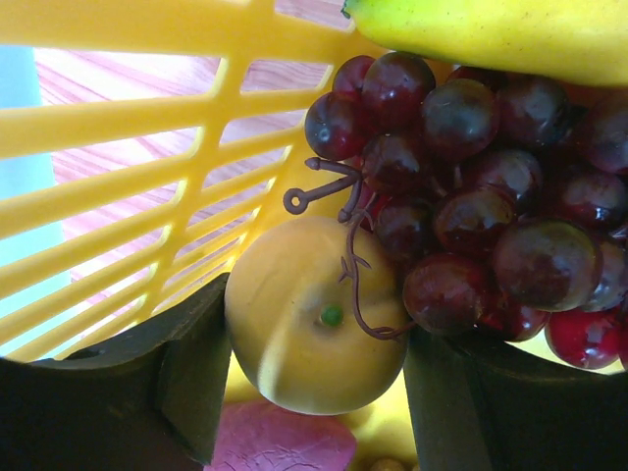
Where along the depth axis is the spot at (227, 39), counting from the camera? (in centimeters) 7.2
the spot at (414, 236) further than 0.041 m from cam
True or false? True.
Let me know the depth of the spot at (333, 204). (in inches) 5.6
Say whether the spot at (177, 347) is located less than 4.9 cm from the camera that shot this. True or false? False.
